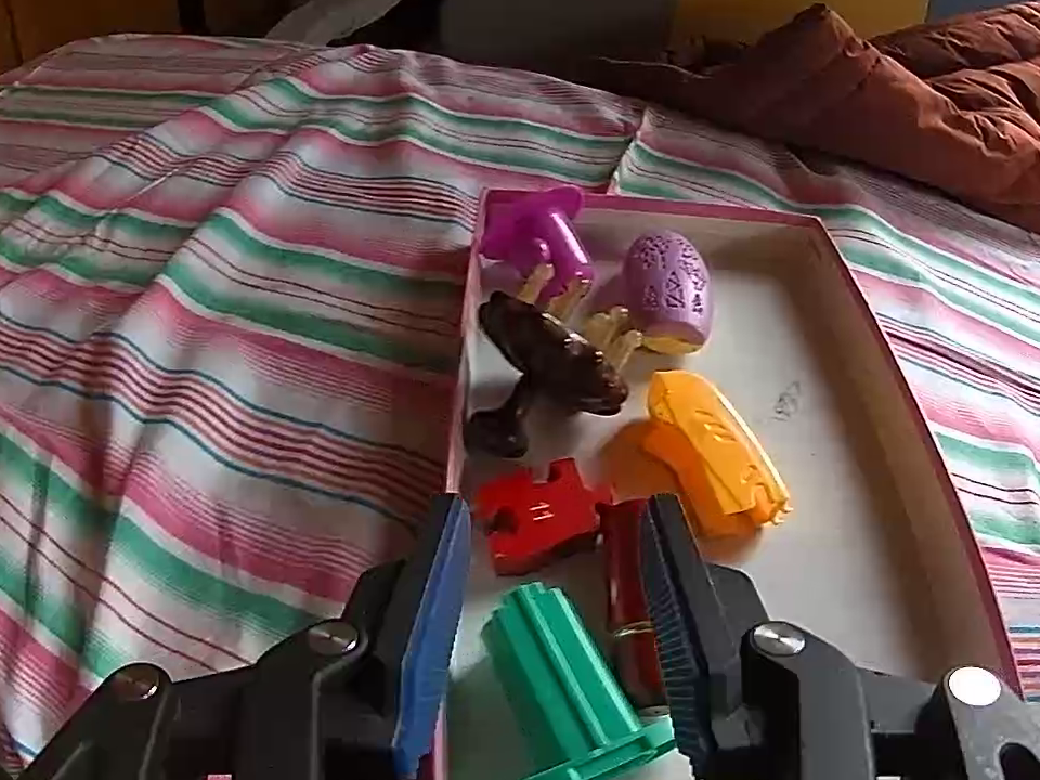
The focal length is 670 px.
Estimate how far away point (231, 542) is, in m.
0.217
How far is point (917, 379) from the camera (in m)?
0.313
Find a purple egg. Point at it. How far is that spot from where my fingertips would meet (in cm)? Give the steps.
Where the fingertips would meet: at (552, 506), depth ≈ 13.1 cm
Purple egg: at (666, 283), depth ≈ 29.9 cm
Forward = object depth - fingertip depth = 29.9 - 13.1 = 16.8 cm
Right of the fingertips ≈ 5.1 cm
Down from the fingertips ≈ -5.7 cm
Total distance = √(forward² + right² + down²) = √(16.8² + 5.1² + (-5.7)²) = 18.5 cm
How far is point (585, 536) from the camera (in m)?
0.219
